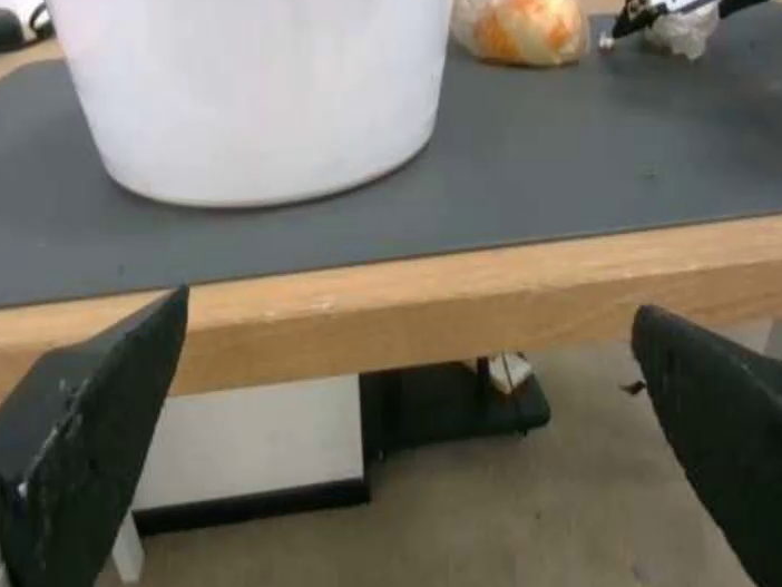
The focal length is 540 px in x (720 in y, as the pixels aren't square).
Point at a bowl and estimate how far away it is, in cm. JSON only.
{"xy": [255, 59], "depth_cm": 22.0}
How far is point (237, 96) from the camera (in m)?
0.227
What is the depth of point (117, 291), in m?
0.211
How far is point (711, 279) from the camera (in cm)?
20.4
